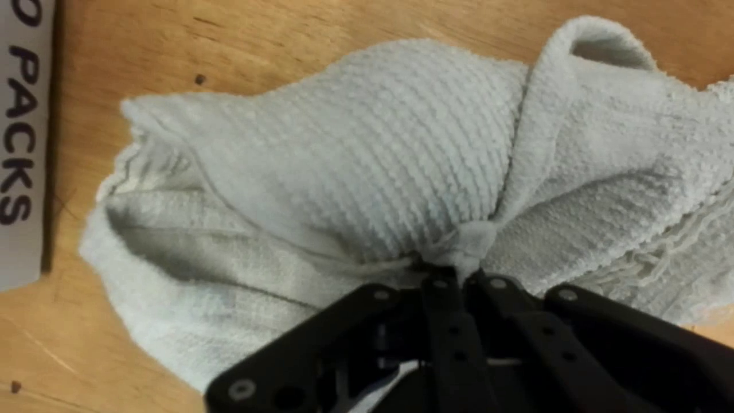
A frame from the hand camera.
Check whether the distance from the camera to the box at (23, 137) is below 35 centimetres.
Yes

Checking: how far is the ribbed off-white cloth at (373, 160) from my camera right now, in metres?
0.130 metres

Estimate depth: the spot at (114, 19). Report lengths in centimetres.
17.9 centimetres

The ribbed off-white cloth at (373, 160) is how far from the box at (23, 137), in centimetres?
13.8 centimetres

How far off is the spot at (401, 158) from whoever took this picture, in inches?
5.1 inches

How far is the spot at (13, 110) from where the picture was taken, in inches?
6.1 inches

